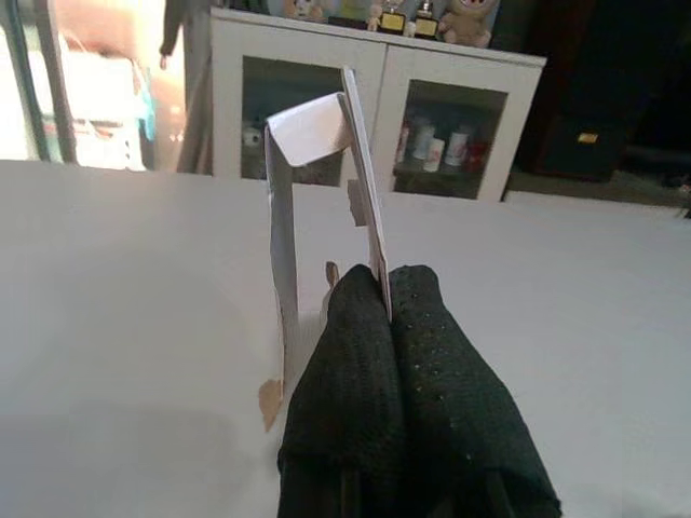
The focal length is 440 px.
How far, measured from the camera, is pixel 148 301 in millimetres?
280

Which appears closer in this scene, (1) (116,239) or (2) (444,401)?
(2) (444,401)

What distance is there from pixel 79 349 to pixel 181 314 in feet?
0.187

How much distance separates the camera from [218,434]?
0.198 metres

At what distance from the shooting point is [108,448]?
0.612ft

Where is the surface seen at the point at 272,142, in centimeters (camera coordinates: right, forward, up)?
(-1.8, 10.9, 2.9)

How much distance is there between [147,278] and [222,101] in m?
0.686

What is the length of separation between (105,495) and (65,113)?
1355 mm

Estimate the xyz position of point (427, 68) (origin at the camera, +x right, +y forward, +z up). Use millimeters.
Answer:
(171, 901, 397)

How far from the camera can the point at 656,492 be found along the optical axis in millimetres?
197

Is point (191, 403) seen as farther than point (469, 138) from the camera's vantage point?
No

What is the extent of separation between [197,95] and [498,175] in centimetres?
75.3

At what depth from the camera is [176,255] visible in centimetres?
33.4

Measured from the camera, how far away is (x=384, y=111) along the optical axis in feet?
3.054

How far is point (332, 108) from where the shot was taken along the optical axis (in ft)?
0.354

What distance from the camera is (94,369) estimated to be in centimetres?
22.5

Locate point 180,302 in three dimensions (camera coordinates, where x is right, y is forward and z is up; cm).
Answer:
(-10.6, 28.3, -2.8)

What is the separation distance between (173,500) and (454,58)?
93.5cm

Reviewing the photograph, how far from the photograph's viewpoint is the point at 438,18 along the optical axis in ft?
3.603

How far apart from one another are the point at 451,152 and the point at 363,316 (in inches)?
39.71

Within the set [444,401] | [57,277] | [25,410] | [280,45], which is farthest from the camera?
[280,45]

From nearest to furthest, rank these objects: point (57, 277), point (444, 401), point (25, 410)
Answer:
point (444, 401), point (25, 410), point (57, 277)

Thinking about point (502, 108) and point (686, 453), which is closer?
point (686, 453)
